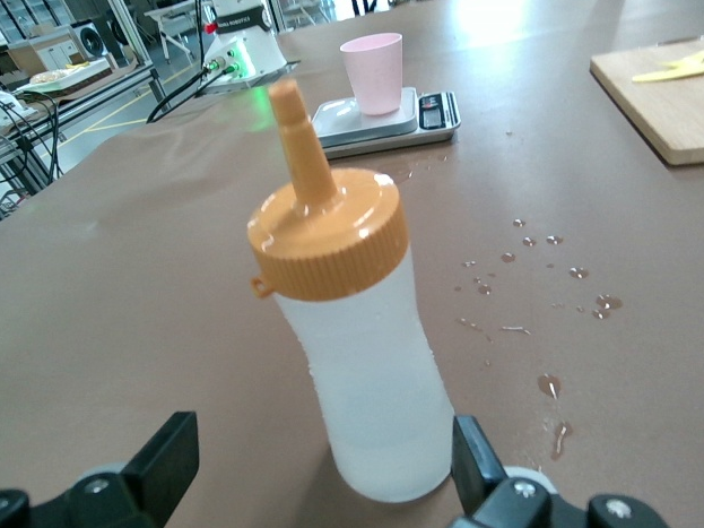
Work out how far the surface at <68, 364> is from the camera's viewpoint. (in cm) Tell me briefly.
Looks like 36.5 centimetres.

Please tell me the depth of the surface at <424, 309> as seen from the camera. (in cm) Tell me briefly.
I'd estimate 32.5 centimetres.

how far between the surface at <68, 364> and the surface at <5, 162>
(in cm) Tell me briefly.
129.5 centimetres

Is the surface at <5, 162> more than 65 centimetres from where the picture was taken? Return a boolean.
true

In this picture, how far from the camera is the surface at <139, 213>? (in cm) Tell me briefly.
The surface at <139, 213> sits about 57.9 centimetres away.

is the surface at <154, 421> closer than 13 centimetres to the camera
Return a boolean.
false

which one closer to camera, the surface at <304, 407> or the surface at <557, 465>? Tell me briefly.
The surface at <557, 465>, by the look of it.

